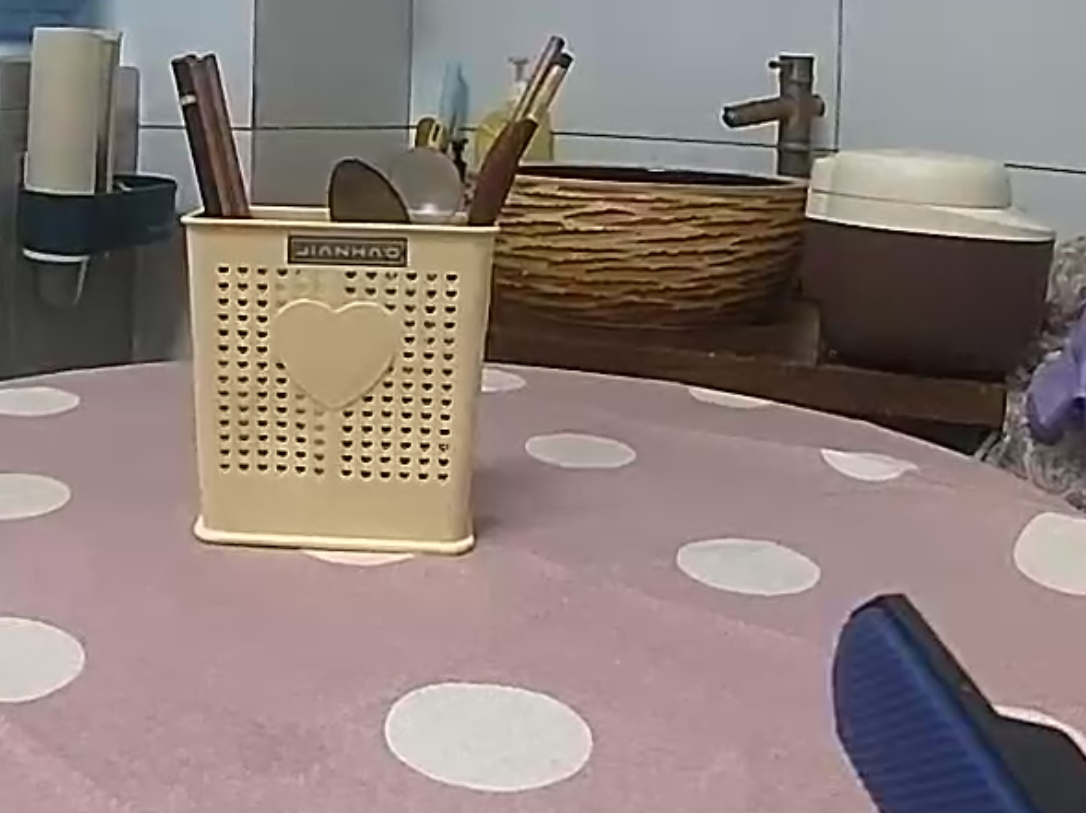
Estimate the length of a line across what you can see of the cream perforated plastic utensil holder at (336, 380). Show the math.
Real size ≈ 12.9 cm
Edges: (195, 372), (478, 387)
Size in pixels = √((478 − 195)² + (387 − 372)²) = 283 px
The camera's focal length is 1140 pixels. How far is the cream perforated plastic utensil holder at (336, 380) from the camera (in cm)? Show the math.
Depth = focal length × real size ÷ size in pixels = 1140 × 12.9 ÷ 283 = 52.0 cm
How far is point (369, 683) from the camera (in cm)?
39.5
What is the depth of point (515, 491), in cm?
61.7
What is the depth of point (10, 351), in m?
1.147
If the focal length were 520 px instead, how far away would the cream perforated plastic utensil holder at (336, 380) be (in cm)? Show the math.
Depth = focal length × real size ÷ size in pixels = 520 × 12.9 ÷ 283 = 23.7 cm
